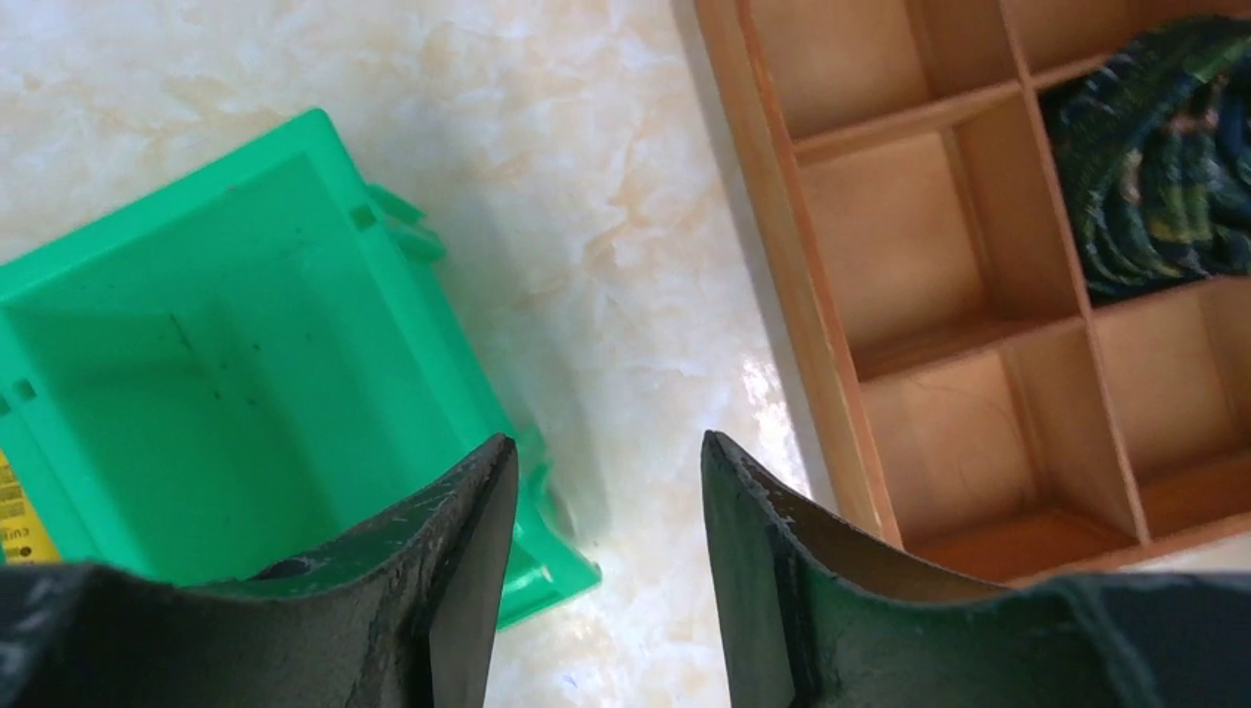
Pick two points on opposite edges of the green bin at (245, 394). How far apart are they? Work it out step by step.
Actual size ≈ 13.3 cm
Edges: (58, 546), (465, 341)
Size in pixels = sqrt((465 - 58)^2 + (546 - 341)^2) = 456 px
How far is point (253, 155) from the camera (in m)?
0.183
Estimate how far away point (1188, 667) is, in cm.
3.0
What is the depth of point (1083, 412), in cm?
23.2
